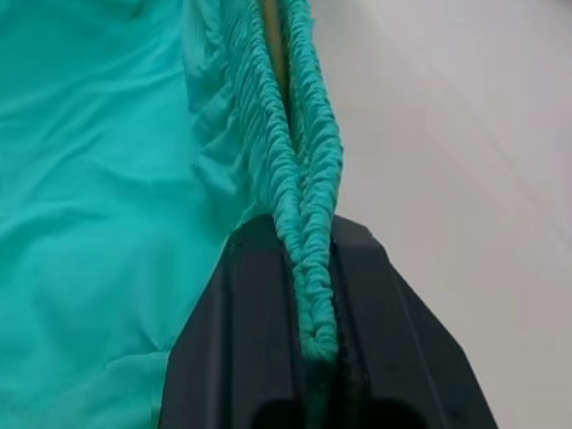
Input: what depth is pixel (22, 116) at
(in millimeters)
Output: The camera is 254 mm from pixel (22, 116).
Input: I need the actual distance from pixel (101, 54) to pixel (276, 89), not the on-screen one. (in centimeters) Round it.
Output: It's about 22 cm.
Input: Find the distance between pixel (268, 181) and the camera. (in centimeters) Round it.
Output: Around 9 cm.
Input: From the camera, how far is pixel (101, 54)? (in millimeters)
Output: About 284 mm from the camera.
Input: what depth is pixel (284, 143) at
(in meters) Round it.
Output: It's roughly 0.09 m from the lens.
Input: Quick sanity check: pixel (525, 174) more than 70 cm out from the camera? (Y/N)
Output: N
